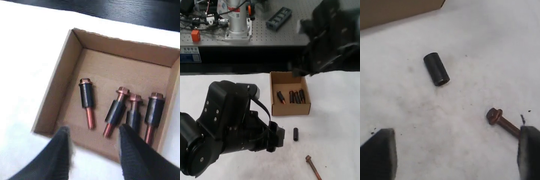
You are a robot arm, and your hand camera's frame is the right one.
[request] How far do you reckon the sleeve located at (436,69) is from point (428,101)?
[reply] Around 1.4 in.
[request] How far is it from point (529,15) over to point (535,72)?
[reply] 4.6 in
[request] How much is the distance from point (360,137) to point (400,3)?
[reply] The distance is about 5.6 in.
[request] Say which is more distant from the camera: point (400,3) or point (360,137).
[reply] Point (400,3), by depth.
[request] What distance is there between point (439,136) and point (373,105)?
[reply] I get 2.8 in.
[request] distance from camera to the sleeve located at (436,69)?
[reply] Around 10.7 in.
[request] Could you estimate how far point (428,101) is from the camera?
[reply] That's 10.5 in.
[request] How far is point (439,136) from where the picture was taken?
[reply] About 10.0 in from the camera.
